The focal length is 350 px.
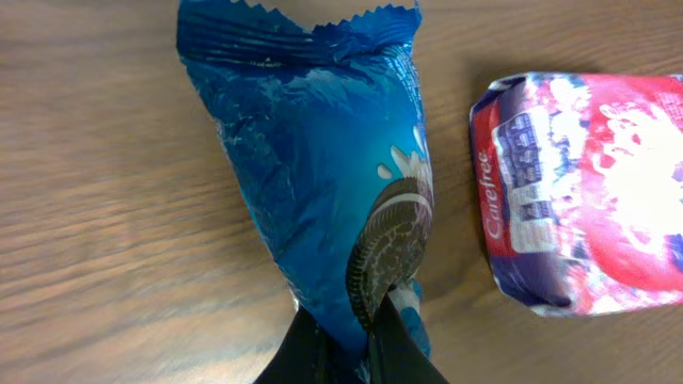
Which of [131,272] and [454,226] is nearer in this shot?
[131,272]

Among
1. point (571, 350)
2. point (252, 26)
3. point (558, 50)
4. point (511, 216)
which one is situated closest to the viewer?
point (252, 26)

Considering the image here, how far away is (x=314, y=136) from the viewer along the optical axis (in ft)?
0.236

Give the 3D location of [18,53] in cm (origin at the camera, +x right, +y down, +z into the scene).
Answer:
(-16.8, -7.2, 18.1)

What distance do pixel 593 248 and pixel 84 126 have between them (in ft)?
0.858

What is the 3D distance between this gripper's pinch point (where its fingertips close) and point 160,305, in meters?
0.118

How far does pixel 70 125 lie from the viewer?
17.9 centimetres

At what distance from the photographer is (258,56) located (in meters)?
0.078

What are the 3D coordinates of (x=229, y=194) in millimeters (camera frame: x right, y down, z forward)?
(-59, 2, 189)

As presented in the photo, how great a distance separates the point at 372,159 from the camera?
0.246 feet

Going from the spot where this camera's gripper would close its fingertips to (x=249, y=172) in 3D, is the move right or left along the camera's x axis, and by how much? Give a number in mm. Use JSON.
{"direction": "left", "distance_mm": 18}

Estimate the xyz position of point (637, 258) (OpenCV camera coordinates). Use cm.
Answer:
(13.9, 3.2, 15.9)

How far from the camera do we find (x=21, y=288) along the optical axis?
159 millimetres

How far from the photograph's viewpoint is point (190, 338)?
0.557 feet

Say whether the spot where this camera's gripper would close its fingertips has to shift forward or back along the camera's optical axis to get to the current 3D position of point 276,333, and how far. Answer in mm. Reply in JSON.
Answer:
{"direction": "forward", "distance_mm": 84}

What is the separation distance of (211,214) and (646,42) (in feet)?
1.234

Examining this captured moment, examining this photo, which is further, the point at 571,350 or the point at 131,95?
the point at 571,350

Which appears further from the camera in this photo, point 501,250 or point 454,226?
point 454,226

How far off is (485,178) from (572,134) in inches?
1.97

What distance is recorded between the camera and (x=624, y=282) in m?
0.159

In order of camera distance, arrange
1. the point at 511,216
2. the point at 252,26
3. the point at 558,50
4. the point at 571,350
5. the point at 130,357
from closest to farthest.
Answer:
the point at 252,26 → the point at 130,357 → the point at 511,216 → the point at 571,350 → the point at 558,50

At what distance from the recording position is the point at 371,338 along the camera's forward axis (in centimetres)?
6.9

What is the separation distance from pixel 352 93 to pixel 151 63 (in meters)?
0.167

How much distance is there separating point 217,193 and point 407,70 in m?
0.132

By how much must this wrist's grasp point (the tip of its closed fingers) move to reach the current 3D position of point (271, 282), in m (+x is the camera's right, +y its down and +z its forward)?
(-0.035, 0.014, 0.090)

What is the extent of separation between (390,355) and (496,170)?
0.520ft

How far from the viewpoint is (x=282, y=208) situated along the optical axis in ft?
0.226
